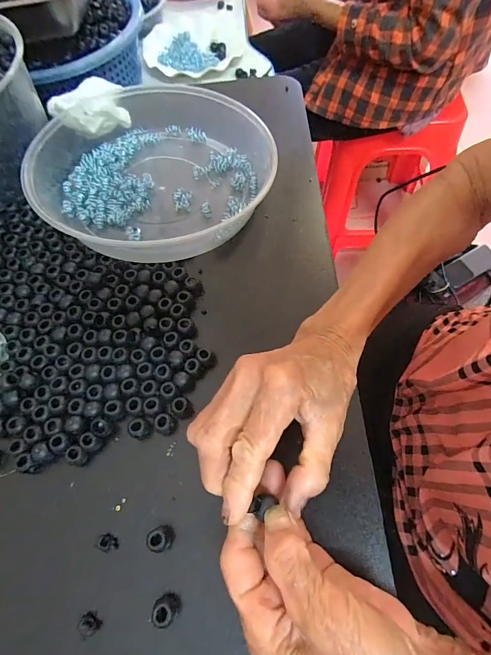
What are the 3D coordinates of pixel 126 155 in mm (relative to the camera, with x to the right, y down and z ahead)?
(-129, -185, 393)

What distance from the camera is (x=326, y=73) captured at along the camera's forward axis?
0.752 metres

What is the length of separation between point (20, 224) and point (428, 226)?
0.389m

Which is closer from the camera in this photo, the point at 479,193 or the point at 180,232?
the point at 479,193

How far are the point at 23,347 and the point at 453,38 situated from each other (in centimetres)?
79.4

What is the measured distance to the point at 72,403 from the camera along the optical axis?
0.277 meters

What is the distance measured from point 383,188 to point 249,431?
1470mm

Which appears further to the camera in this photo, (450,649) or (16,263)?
(16,263)

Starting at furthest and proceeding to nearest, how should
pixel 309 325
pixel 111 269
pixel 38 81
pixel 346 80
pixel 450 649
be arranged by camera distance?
pixel 346 80 → pixel 38 81 → pixel 111 269 → pixel 309 325 → pixel 450 649

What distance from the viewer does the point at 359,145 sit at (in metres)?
0.888

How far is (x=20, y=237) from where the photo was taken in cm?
36.0

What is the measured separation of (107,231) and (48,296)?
0.269ft

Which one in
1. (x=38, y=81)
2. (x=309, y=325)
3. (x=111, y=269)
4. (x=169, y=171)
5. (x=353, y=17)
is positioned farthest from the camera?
(x=353, y=17)

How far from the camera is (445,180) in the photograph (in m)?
0.298

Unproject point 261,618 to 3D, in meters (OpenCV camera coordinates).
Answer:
(0.008, 0.146, 0.170)

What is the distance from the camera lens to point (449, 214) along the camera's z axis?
0.938 feet

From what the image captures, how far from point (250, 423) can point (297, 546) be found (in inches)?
2.55

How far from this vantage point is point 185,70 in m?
0.651

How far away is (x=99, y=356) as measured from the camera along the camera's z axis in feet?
0.960

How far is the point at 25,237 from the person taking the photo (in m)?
0.359

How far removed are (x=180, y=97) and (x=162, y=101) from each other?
2.2 cm

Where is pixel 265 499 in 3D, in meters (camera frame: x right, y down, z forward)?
(0.012, 0.099, 0.196)
